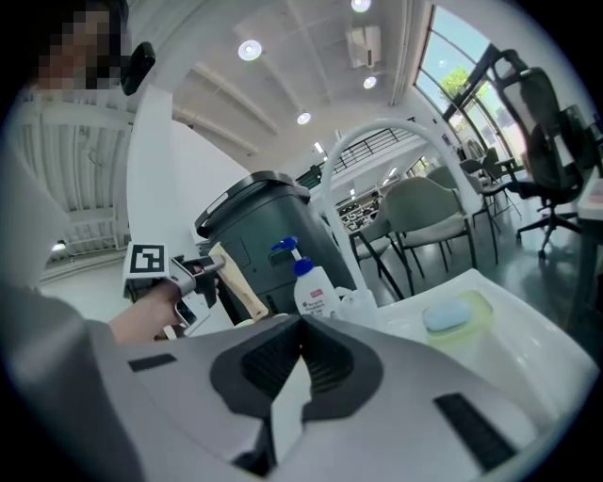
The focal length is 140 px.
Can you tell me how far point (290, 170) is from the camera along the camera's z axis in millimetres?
5857

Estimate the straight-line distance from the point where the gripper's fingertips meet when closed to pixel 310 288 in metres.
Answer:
0.131

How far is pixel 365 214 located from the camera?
5179 mm

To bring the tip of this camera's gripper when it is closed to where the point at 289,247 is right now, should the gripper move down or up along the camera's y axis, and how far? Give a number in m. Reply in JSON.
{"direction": "up", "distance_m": 0.047}

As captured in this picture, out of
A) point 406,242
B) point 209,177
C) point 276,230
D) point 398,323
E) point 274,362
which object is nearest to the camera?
point 274,362

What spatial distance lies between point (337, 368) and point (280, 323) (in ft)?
0.151

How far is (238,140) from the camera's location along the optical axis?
422.8cm

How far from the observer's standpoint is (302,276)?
242 millimetres

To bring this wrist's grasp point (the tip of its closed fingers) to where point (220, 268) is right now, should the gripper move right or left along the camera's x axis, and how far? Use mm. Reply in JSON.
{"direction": "left", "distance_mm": 167}

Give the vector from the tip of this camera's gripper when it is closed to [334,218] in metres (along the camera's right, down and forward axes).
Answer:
(0.055, -0.091, 0.104)

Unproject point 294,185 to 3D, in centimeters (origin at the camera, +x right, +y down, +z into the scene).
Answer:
(-3.8, -24.9, 58.6)

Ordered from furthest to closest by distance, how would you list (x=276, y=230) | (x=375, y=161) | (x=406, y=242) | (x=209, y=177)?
(x=375, y=161), (x=209, y=177), (x=406, y=242), (x=276, y=230)

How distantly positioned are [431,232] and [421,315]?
828mm

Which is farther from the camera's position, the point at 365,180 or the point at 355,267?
the point at 365,180

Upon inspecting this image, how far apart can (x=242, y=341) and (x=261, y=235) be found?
19.24 inches

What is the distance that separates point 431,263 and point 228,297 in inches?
68.81

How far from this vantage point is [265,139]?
471.3 centimetres

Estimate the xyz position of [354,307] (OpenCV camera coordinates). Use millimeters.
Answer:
(84, 105, 214)

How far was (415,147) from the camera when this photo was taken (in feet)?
12.799

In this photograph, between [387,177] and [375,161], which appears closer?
[375,161]

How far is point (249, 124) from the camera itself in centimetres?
394.9

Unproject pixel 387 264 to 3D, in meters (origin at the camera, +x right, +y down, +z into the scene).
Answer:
(0.978, 0.237, 1.495)

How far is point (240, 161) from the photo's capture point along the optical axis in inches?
180.19

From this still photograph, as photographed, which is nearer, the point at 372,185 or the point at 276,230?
the point at 276,230

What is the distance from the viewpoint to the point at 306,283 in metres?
0.237

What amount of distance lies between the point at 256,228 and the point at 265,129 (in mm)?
5866

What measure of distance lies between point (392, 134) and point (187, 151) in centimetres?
646.2
